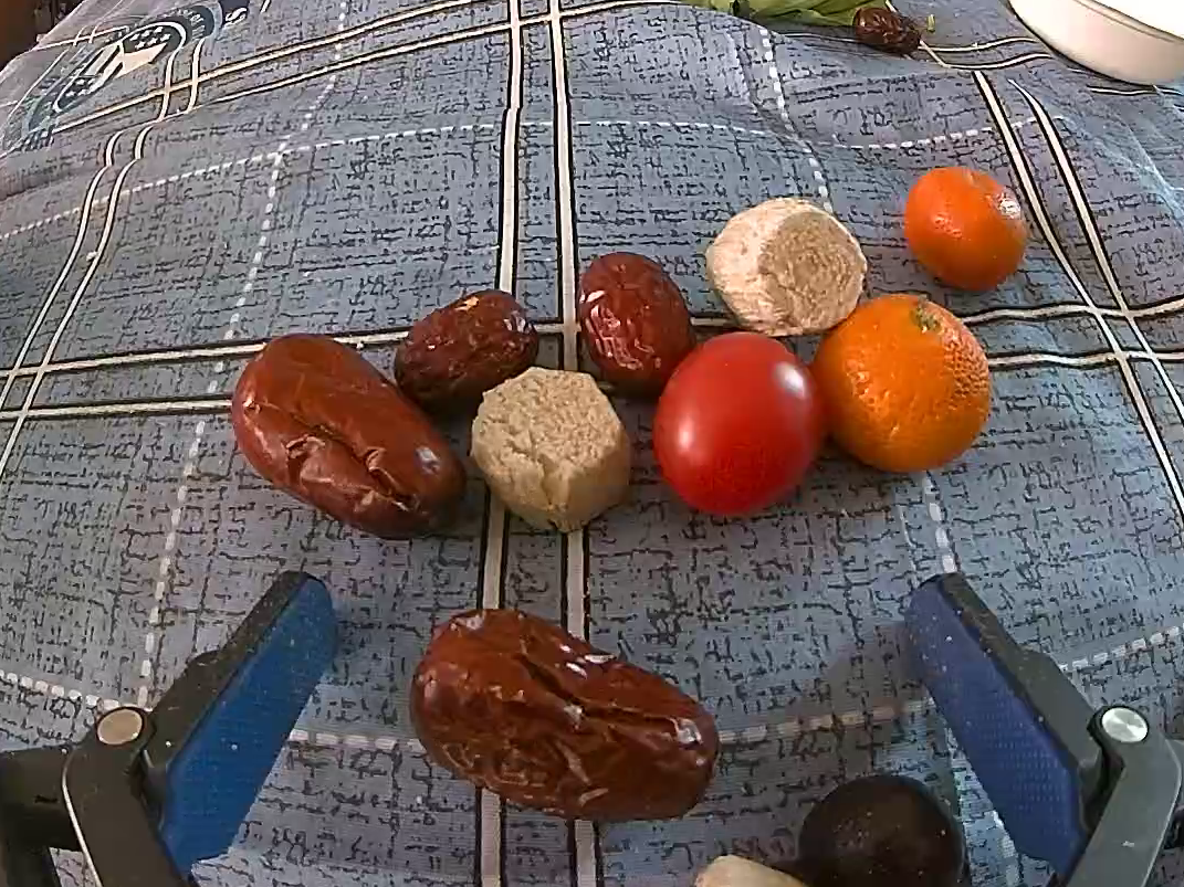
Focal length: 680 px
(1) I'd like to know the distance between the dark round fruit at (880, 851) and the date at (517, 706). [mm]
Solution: 55 mm.
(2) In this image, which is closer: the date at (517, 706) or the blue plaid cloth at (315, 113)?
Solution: The date.
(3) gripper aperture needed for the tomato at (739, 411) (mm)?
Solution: 30 mm.
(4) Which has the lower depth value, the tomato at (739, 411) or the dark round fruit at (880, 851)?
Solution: The dark round fruit.
